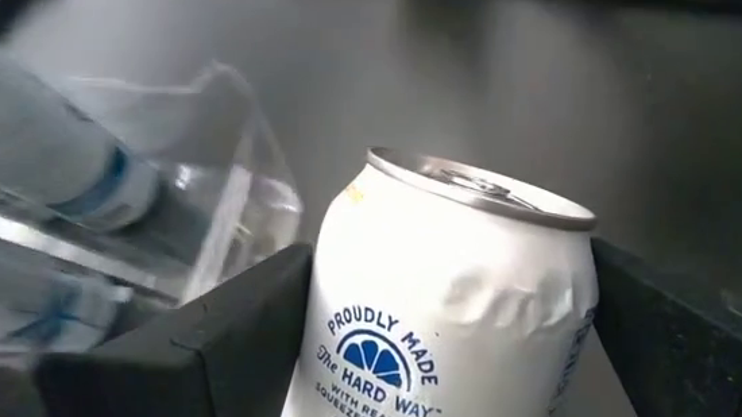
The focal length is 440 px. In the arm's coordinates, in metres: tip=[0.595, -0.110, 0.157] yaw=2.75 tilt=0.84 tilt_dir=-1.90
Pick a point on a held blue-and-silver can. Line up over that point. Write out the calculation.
Held blue-and-silver can: at (445, 313)
Spot straight below the gripper: (450, 265)
Gap right in the picture ≈ -0.002 m
Gap up in the picture ≈ -0.017 m
Picture right, in the arm's axes = (cos(yaw), sin(yaw)) = (cos(2.75), sin(2.75)) = (-0.924, 0.382)
Picture up, in the arm's axes = (-sin(yaw), cos(yaw)) = (-0.382, -0.924)
Move = gap right × picture right + gap up × picture up = -0.002 × (-0.924, 0.382) + (-0.017) × (-0.382, -0.924) = (0.008, 0.015) m
New position = tip + move = (0.595, -0.110) + (0.008, 0.015) = (0.603, -0.095) m
Distance to move = √(0.008² + 0.015²) = 0.017 m
Lined up to begin with (within 0.02 m)? 0.017 < 0.02, so yes
